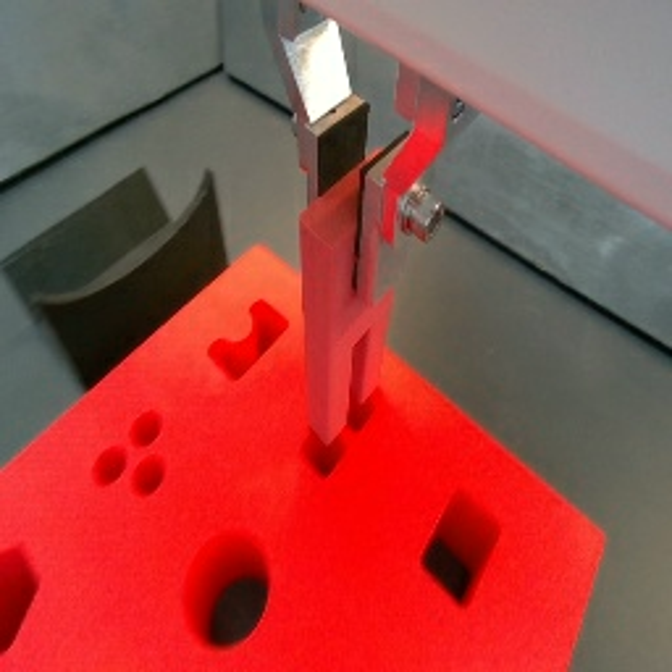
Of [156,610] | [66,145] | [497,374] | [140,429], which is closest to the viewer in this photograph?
[156,610]

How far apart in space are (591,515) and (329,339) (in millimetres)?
191

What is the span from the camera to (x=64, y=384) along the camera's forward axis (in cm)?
27.5

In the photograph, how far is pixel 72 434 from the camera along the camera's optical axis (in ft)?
0.661

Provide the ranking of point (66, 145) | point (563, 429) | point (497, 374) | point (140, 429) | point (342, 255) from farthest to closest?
1. point (66, 145)
2. point (497, 374)
3. point (563, 429)
4. point (140, 429)
5. point (342, 255)

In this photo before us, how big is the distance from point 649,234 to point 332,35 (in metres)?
0.291

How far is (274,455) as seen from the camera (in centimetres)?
19.8

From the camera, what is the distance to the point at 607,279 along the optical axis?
31.1 centimetres

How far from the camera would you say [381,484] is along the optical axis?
0.628 feet

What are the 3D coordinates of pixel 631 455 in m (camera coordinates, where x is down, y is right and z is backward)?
(0.055, 0.192, -0.257)

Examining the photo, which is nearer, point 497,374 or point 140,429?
point 140,429

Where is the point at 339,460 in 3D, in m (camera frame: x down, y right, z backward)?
(0.046, 0.006, -0.209)

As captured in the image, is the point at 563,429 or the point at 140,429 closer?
the point at 140,429

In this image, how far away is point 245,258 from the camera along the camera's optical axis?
267mm

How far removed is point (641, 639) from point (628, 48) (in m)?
0.241

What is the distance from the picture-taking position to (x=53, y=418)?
0.859 feet

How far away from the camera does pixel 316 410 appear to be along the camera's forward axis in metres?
0.188

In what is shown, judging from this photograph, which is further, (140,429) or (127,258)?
(127,258)

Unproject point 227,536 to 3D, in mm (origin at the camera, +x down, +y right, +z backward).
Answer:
(66, -45, -181)

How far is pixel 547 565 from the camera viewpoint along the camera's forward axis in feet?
0.572

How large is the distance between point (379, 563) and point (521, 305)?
0.214m

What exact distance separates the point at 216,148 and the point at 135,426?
0.931ft
